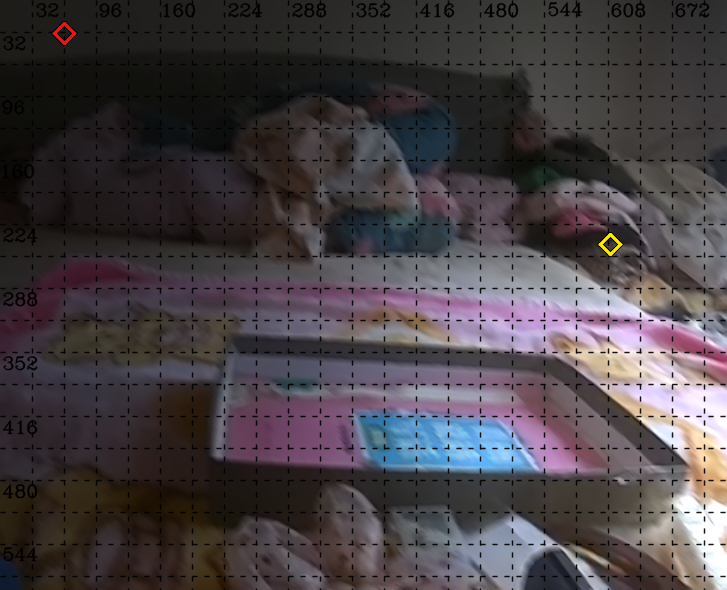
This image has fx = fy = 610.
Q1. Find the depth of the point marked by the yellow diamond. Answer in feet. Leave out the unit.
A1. 5.6

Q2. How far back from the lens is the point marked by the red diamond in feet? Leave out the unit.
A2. 7.0

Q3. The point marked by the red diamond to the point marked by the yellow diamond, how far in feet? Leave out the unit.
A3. 7.1

